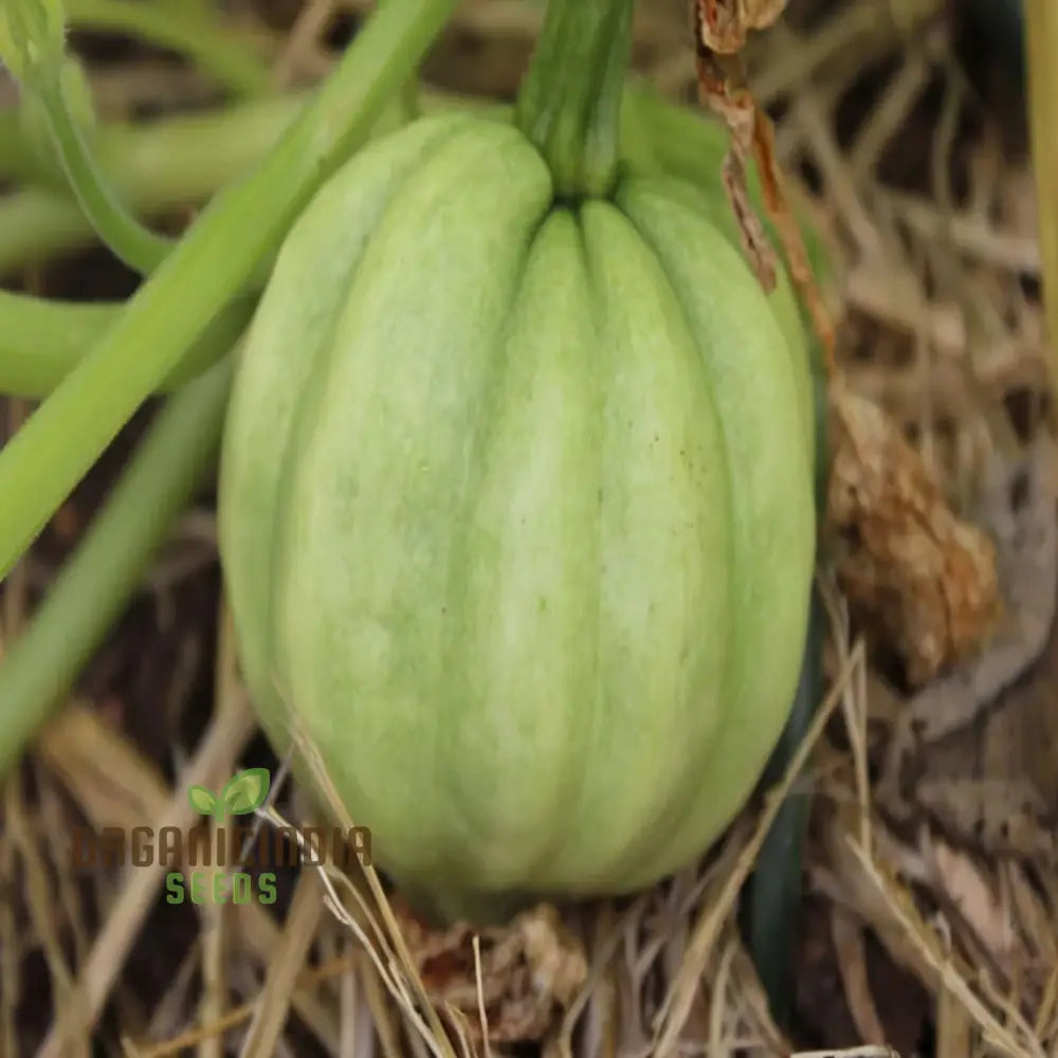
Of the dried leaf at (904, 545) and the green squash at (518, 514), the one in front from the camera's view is the green squash.
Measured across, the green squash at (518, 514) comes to 4.2 inches.
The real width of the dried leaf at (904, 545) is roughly 1.1 inches.
